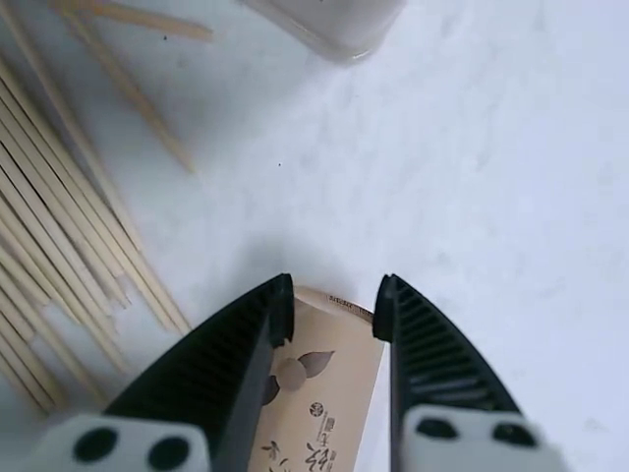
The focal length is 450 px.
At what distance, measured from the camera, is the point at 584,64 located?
0.708 feet

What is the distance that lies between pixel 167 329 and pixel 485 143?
0.184 metres

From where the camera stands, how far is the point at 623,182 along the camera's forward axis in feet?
0.745

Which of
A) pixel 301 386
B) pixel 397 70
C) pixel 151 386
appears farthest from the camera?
pixel 397 70

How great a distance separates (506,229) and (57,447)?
21.5cm

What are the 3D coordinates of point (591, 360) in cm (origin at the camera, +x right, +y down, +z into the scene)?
(15.4, 7.1, 24.4)

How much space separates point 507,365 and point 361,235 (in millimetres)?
109

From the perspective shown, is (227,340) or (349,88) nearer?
(227,340)

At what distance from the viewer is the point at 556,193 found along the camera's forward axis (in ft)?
0.743

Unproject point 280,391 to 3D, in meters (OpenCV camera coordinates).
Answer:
(-0.011, 0.064, 0.177)

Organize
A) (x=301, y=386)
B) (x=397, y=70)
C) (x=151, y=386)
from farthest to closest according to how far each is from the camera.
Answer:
(x=397, y=70), (x=301, y=386), (x=151, y=386)

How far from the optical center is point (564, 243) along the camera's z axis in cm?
23.2

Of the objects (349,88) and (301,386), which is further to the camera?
(349,88)

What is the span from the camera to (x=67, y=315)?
8.83 inches

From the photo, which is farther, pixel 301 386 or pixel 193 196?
pixel 193 196

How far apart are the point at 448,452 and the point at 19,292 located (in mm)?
221

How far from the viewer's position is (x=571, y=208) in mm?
228

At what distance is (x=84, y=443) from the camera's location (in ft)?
0.234

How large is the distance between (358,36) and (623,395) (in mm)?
241

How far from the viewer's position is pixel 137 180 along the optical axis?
215mm

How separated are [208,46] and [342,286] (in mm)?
132

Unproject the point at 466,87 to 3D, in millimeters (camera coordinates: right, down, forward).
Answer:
(76, -68, 215)

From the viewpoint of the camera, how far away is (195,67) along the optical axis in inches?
8.16
